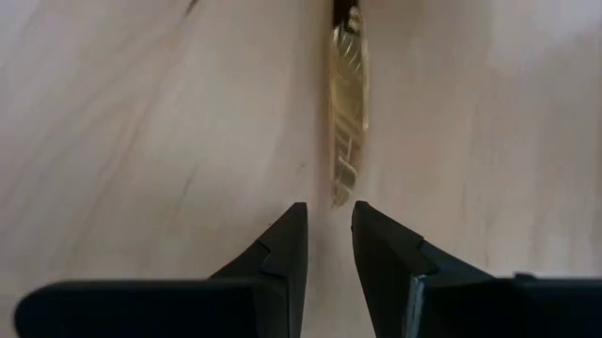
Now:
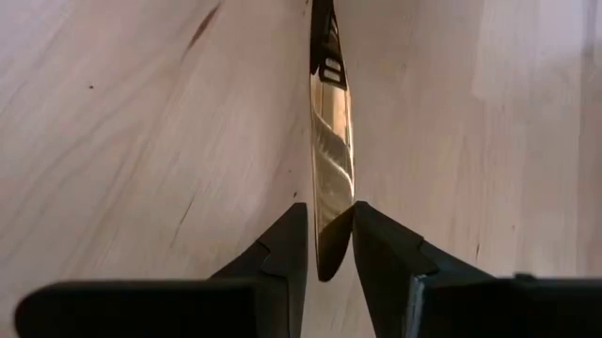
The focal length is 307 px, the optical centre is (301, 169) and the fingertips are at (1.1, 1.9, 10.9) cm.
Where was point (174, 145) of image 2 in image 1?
[172, 119]
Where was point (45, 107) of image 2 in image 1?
[35, 80]
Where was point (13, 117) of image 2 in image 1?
[3, 90]
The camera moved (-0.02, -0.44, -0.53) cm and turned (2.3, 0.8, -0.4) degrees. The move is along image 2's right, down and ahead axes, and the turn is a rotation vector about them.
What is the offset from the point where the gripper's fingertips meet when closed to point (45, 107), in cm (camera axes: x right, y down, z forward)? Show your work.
In image 1: (35, 80)
Lens distortion: small
Corrected for the turn = (35, 80) rotated by (-2.3, -0.8, 0.4) degrees = (31, 90)
Parallax in y = 90 - 107 = -17 px
Pixels from centre = 90 - 169 = -79 px
Depth = (focal length * move down - pixels from centre * move ahead) / parallax = (307 * (-0.44) - (-79) * (-0.53)) / (-17) = (-135.08 - 41.87) / (-17) = -176.95 / (-17) = 10.4 cm
Right of the camera = (x - centre x) * depth / focal length = (45 - 301) * 10.4 / 307 = -8.7 cm
Down from the camera = (y - centre y) * depth / focal length = (107 - 169) * 10.4 / 307 = -2.1 cm
From the fingertips = (right, down, depth) - fingertips = (-8.7, -2.1, 10.4) - (1.1, 1.9, 10.9) = (-9.8, -4.0, -0.5) cm
Would the fingertips close on that exact spot? no
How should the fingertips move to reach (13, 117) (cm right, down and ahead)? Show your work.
In image 1: (3, 90)
Lens distortion: small
Corrected for the turn = (3, 90) rotated by (-2.3, -0.8, 0.4) degrees = (-2, 100)
Parallax in y = 100 - 117 = -17 px
Pixels from centre = 100 - 169 = -69 px
Depth = (focal length * move down - pixels from centre * move ahead) / parallax = (307 * (-0.44) - (-69) * (-0.53)) / (-17) = (-135.08 - 36.57) / (-17) = -171.65 / (-17) = 10.1 cm
Right of the camera = (x - centre x) * depth / focal length = (13 - 301) * 10.1 / 307 = -9.5 cm
Down from the camera = (y - centre y) * depth / focal length = (117 - 169) * 10.1 / 307 = -1.7 cm
From the fingertips = (right, down, depth) - fingertips = (-9.5, -1.7, 10.1) - (1.1, 1.9, 10.9) = (-10.6, -3.6, -0.8) cm
Would the fingertips close on that exact spot? no
